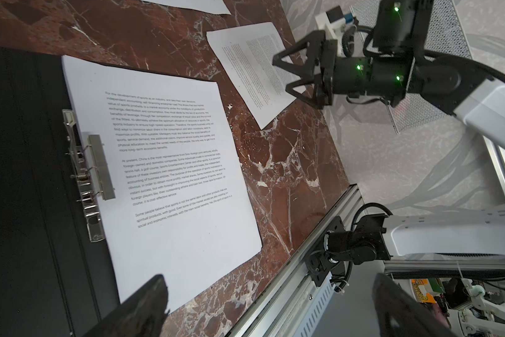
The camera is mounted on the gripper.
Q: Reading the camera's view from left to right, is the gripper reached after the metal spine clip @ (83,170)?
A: Yes
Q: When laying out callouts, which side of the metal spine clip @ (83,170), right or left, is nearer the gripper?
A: Right
